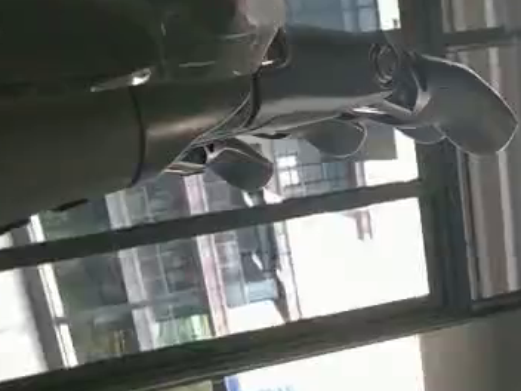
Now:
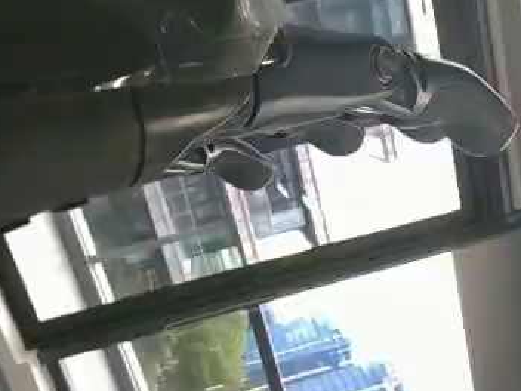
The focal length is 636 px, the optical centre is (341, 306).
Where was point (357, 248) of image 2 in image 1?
[327, 325]
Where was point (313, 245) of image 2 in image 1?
[284, 319]
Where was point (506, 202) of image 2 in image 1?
[474, 289]
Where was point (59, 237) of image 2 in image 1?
[27, 296]
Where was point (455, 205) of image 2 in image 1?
[424, 289]
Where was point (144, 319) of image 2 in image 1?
[106, 384]
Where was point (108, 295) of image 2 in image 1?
[72, 358]
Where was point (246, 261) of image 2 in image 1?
[215, 331]
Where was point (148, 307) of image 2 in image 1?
[112, 372]
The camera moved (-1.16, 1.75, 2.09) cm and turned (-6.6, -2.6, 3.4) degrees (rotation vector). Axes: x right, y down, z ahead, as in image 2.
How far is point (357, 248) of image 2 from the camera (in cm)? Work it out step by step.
In image 1: (327, 325)
Lens distortion: small
With the camera's turn undone = (327, 325) rotated by (6.6, 2.6, -3.4) degrees = (355, 252)
Parallax in y = 252 - 248 = 4 px, too small to triangulate
Depth ≈ 276.0 cm
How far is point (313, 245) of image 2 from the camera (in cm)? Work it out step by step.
In image 1: (284, 319)
Lens distortion: small
With the camera's turn undone = (284, 319) rotated by (6.6, 2.6, -3.4) degrees = (312, 248)
Parallax in y = 248 - 245 = 3 px, too small to triangulate
Depth ≈ 275.7 cm
